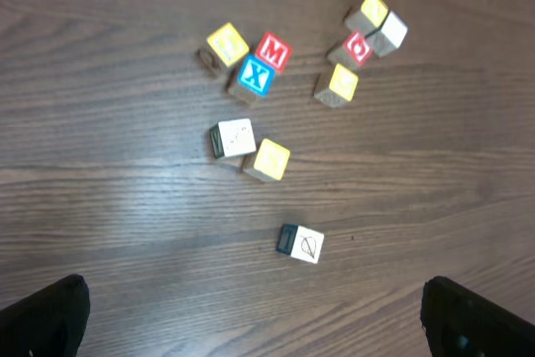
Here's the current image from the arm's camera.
**Question:** What's the left-right, up-down, front-back correction to get the jaws on the yellow-faced block at column 229, row 46? No need to be exact.
**Answer:** 20 millimetres to the left, 53 millimetres up and 239 millimetres forward in the gripper frame.

